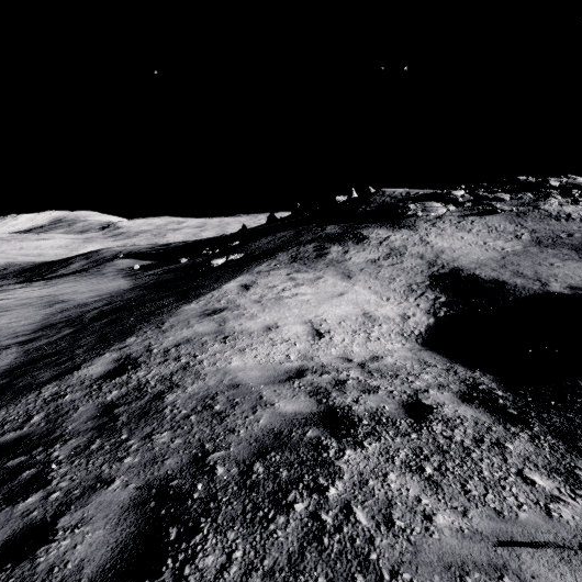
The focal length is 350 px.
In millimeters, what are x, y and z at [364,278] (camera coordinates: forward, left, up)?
(13178, -2651, 464)

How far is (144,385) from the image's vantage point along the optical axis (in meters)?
5.44

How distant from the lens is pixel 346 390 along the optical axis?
503 centimetres

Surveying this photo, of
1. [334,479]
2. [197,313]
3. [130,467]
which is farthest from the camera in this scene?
[197,313]

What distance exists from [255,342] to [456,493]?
4757mm

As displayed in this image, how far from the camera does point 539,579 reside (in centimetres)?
208

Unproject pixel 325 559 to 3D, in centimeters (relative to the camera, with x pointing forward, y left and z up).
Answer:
(224, -21, -169)

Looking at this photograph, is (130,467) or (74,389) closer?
(130,467)

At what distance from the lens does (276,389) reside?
16.2 ft

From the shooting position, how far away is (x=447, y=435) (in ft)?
12.5

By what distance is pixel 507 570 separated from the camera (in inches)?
83.4

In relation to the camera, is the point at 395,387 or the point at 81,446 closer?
the point at 81,446

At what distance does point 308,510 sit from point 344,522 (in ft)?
0.93

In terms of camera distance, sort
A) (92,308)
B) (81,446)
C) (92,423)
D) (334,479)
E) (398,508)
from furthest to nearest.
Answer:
1. (92,308)
2. (92,423)
3. (81,446)
4. (334,479)
5. (398,508)

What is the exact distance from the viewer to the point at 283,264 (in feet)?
51.1

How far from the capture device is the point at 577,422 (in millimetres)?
4168

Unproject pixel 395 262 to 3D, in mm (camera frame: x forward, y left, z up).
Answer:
(15227, -4393, 1186)

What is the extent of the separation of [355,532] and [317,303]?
7750 mm

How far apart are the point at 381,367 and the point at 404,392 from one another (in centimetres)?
126

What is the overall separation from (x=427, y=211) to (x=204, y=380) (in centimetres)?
2280

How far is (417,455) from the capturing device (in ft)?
11.0

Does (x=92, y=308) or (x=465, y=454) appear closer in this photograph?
(x=465, y=454)

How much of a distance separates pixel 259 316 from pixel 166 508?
6.10 metres
